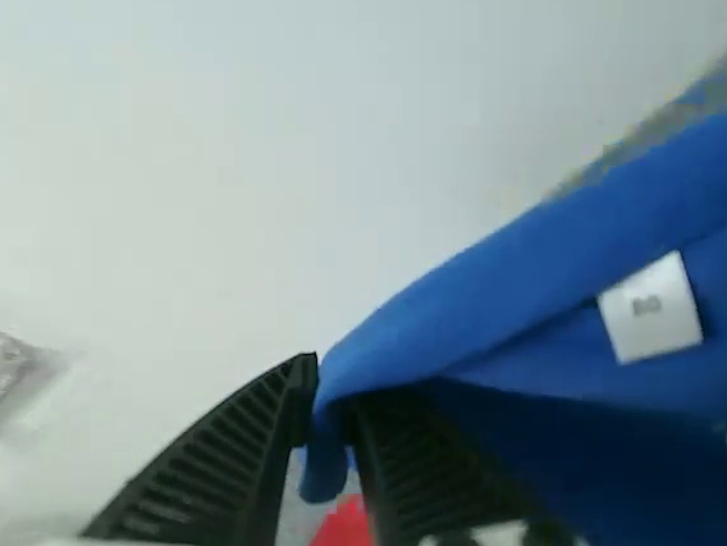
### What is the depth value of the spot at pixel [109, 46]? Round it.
18 in

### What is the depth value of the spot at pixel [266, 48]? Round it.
19 in

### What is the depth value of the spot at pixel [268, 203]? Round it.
21 in

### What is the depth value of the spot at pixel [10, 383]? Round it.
21 in

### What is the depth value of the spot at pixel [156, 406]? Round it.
24 in

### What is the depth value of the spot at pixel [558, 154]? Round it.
23 in

